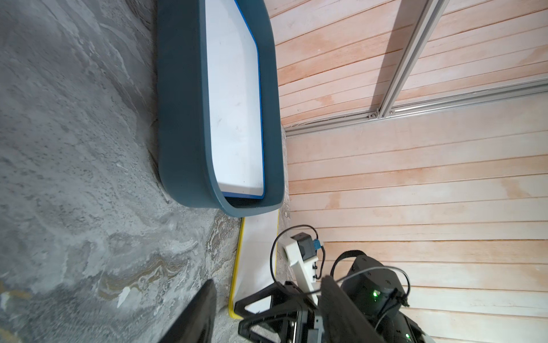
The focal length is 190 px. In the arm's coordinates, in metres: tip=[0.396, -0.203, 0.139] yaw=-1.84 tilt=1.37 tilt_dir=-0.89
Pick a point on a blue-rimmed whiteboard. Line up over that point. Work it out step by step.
Blue-rimmed whiteboard: at (234, 103)
Going straight down, the gripper lands at: (99, 282)
Error right in the picture ≈ 0.094 m
Error up in the picture ≈ 0.233 m
Picture right, in the arm's axes = (cos(yaw), sin(yaw)) = (cos(-1.84), sin(-1.84)) = (-0.266, -0.964)
Picture up, in the arm's axes = (-sin(yaw), cos(yaw)) = (0.964, -0.266)
Move = error right × picture right + error up × picture up = 0.094 × (-0.266, -0.964) + 0.233 × (0.964, -0.266) = (0.200, -0.153) m
Target = tip + move = (0.396, -0.203) + (0.200, -0.153) = (0.596, -0.356) m
Length of the move = √(0.200² + (-0.153)²) = 0.252 m
Already lined up (within 0.02 m)? 0.252 ≥ 0.02, so no
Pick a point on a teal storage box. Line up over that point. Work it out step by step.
Teal storage box: at (180, 119)
Going straight down, the gripper lands at: (99, 282)
Error right in the picture ≈ -0.006 m (measured in the arm's xy plane; from this camera angle, the point appears right of the landing spot)
Error up in the picture ≈ 0.117 m
Picture right, in the arm's axes = (cos(yaw), sin(yaw)) = (cos(-1.84), sin(-1.84)) = (-0.266, -0.964)
Picture up, in the arm's axes = (-sin(yaw), cos(yaw)) = (0.964, -0.266)
Move = error right × picture right + error up × picture up = -0.006 × (-0.266, -0.964) + 0.117 × (0.964, -0.266) = (0.114, -0.025) m
Target = tip + move = (0.396, -0.203) + (0.114, -0.025) = (0.510, -0.228) m
Length of the move = √(0.114² + (-0.025)²) = 0.117 m
Already lined up (within 0.02 m)? 0.117 ≥ 0.02, so no
